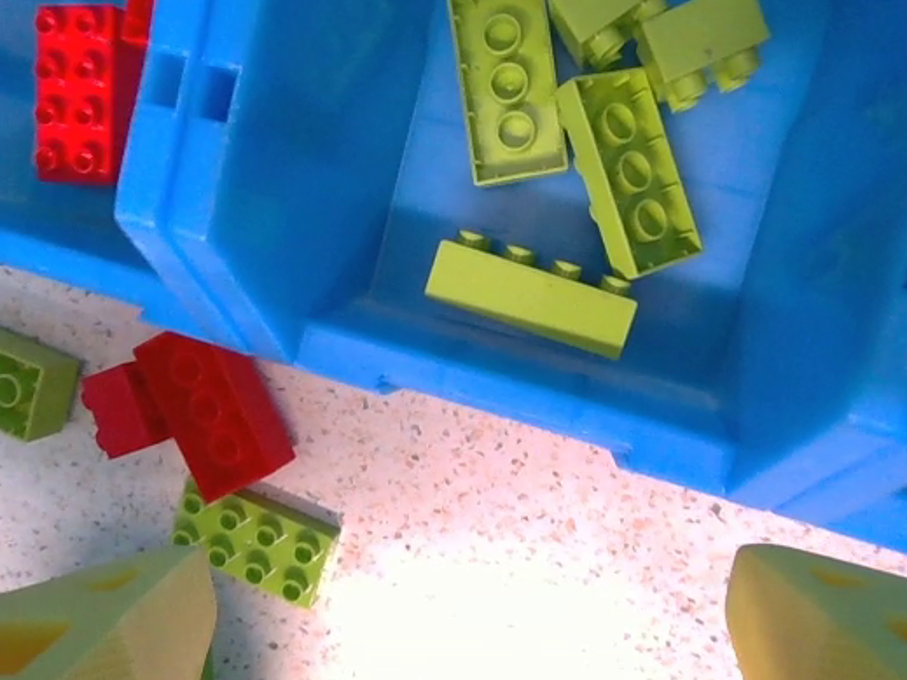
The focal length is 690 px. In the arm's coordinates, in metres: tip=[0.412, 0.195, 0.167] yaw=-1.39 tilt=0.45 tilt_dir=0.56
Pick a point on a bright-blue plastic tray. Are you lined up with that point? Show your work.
Bright-blue plastic tray: pixel (528, 387)
Where the gripper would land: (530, 431)
Offset right in the image ~ 0.000 m
Offset up in the image ~ 0.013 m
Image right, in the arm's axes = (cos(yaw), sin(yaw)) = (cos(-1.39), sin(-1.39)) = (0.180, -0.984)
Image up, in the arm's axes = (-sin(yaw), cos(yaw)) = (0.984, 0.180)
Move = offset right * image right + offset up * image up = 0.000 * (0.180, -0.984) + 0.013 * (0.984, 0.180) = (0.013, 0.002) m
Goal = tip + move = (0.412, 0.195) + (0.013, 0.002) = (0.425, 0.197) m
Length of the move = sqrt(0.013**2 + 0.002**2) = 0.013 m
Lined up (within 0.02 m)? 0.013 < 0.02, so yes
